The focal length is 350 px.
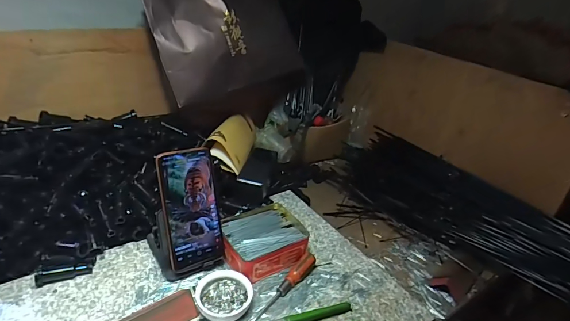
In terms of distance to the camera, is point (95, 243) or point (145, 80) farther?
point (145, 80)

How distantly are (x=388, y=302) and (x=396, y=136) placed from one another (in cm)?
49.3

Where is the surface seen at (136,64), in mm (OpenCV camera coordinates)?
(-298, -193, 710)

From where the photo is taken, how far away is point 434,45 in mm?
1431

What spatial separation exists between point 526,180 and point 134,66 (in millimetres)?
800

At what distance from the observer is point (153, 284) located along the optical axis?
50.5 cm

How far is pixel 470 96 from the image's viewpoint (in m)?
0.725

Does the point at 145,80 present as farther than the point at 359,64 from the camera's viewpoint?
No

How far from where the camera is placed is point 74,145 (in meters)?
0.591

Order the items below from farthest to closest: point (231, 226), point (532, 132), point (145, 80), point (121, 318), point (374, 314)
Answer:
point (145, 80) → point (532, 132) → point (231, 226) → point (374, 314) → point (121, 318)

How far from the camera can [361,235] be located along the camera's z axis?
0.684m

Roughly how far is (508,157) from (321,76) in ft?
1.510

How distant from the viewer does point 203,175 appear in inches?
20.26

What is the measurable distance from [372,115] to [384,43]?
0.184 metres

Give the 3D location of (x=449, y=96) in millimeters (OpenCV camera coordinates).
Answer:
(358, -138, 769)

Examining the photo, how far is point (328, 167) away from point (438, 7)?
956mm

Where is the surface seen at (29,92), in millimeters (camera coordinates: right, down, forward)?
(-439, -116, 607)

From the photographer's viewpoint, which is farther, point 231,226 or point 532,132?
point 532,132

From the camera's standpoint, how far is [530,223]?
2.052 feet

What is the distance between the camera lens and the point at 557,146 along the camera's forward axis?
610mm

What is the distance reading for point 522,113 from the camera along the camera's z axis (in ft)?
2.131

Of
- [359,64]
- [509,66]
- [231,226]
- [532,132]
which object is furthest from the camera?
[509,66]

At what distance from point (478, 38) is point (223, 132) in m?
1.044
